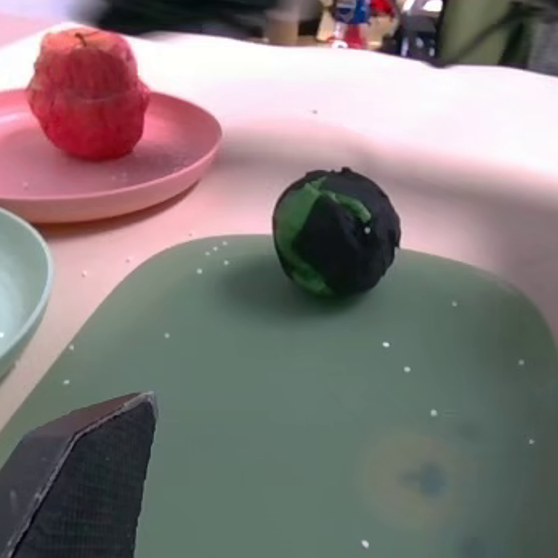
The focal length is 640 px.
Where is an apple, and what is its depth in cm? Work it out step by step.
Position in the image: (87, 97)
Edges: (75, 156), (101, 31)
Span in pixels = sqrt((101 - 75)^2 + (156 - 31)^2) = 128 px
Actual span: about 7.6 cm
Distance = focal length * actual span / span in pixels = 640 * 7.6 / 128 = 38.0 cm
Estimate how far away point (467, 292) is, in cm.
30.6
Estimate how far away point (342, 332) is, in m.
0.279
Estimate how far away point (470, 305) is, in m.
0.297
